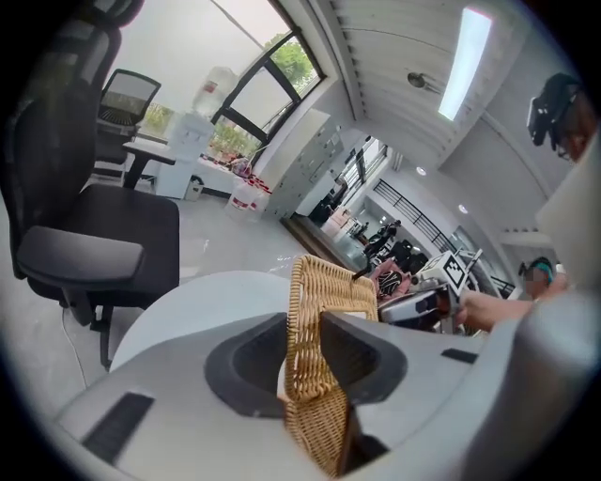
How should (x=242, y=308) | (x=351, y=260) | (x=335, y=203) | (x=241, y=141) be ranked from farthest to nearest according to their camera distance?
(x=335, y=203)
(x=351, y=260)
(x=241, y=141)
(x=242, y=308)

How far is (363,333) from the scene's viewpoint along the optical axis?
7.1cm

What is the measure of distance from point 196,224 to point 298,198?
180.0 centimetres

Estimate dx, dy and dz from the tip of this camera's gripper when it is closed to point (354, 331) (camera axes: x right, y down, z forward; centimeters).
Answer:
(2.5, 0.3, -3.4)

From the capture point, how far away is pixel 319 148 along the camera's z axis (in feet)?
6.470

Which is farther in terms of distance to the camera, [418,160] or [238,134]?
[418,160]

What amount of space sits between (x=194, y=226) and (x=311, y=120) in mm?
2086

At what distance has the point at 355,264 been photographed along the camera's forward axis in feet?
9.680

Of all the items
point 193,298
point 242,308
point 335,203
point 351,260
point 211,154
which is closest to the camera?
point 193,298

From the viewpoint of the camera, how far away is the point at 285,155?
1.896 m

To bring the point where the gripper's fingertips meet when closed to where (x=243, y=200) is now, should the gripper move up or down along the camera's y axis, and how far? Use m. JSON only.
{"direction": "up", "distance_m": 0.564}

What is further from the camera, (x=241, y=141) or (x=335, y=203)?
(x=335, y=203)

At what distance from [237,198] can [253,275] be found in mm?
1593

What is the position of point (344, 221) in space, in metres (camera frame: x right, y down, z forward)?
(1.888, -0.916, 6.144)

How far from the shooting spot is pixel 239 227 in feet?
5.480

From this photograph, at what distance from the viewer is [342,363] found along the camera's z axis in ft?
0.252

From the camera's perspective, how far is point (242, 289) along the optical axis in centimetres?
25.4

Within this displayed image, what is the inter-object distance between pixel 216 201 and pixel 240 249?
90.2 cm

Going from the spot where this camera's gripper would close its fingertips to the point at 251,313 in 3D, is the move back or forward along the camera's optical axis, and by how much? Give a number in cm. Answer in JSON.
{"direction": "forward", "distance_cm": 12.0}

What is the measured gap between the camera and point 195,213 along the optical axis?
4.209ft

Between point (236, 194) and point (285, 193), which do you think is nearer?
point (236, 194)

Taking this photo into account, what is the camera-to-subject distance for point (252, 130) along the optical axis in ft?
5.671

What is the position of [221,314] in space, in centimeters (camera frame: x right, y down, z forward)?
(-12.8, 11.6, 19.2)

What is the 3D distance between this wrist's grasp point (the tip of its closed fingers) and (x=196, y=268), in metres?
1.126

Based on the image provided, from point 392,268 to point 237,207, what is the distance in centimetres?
269.5

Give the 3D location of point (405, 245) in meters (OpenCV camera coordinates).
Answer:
(2.626, 0.103, 3.129)

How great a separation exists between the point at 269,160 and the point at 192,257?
1.823 m
